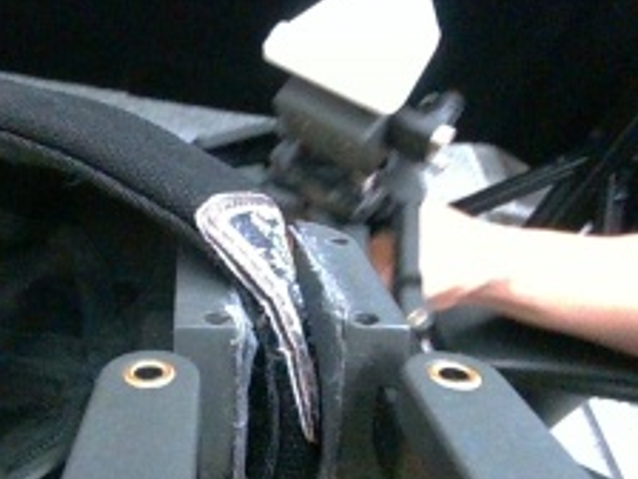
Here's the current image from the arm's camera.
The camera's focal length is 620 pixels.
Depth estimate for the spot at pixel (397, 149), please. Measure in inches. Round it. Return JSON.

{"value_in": 10}

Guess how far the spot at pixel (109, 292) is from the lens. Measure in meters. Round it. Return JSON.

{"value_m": 0.17}

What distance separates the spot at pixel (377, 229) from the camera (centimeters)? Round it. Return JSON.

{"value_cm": 25}

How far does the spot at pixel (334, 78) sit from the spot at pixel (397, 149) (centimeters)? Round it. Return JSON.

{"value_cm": 4}

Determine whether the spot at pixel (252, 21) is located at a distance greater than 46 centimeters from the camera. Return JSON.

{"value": true}

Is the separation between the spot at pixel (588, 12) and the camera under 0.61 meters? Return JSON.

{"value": false}

